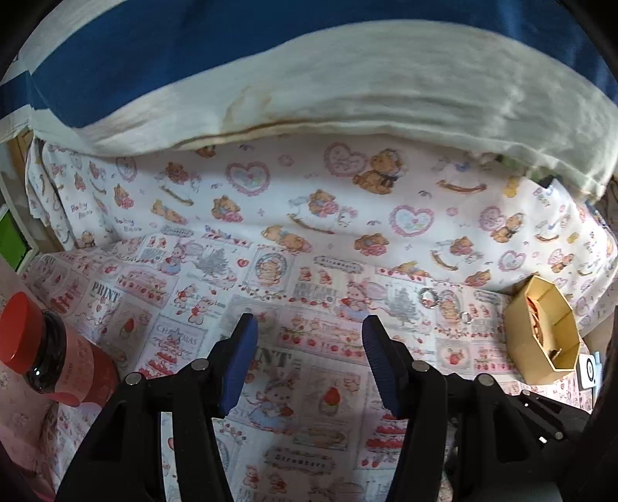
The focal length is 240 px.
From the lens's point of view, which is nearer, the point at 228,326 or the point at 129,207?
the point at 228,326

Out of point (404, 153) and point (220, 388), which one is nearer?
point (220, 388)

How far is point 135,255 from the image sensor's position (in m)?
0.214

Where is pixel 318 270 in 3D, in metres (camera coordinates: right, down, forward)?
(0.010, 0.011, 0.211)

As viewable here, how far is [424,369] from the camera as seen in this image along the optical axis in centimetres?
7.2

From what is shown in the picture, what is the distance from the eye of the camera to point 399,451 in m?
0.115

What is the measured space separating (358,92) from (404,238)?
14.9cm

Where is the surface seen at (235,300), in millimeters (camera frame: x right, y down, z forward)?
(-58, 35, 184)

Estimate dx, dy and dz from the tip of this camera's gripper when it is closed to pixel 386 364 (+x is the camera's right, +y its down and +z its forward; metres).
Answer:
(0.031, 0.007, -0.049)

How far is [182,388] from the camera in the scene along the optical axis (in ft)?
0.201

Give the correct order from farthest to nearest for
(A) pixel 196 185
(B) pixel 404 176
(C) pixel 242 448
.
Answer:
(A) pixel 196 185
(B) pixel 404 176
(C) pixel 242 448

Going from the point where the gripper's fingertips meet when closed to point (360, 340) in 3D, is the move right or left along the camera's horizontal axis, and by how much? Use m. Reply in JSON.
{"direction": "right", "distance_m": 0.041}

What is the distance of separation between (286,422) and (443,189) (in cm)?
19.5

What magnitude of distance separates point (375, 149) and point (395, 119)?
74 mm

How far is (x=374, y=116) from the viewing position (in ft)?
0.234

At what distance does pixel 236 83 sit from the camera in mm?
83

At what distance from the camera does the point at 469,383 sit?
65mm

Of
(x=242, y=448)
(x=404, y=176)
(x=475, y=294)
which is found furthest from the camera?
(x=475, y=294)

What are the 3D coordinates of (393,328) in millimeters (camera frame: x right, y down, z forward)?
(71, 59, 182)

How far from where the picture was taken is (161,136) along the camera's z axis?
0.351ft

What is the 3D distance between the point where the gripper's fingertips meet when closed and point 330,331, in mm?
52

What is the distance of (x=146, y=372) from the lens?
0.444 feet

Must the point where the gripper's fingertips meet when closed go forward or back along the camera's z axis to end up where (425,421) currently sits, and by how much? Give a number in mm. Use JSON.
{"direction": "back", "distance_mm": 81}

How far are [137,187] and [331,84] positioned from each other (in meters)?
0.218

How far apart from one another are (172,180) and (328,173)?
142mm

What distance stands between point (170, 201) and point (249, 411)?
7.92 inches

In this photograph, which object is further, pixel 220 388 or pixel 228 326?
pixel 228 326
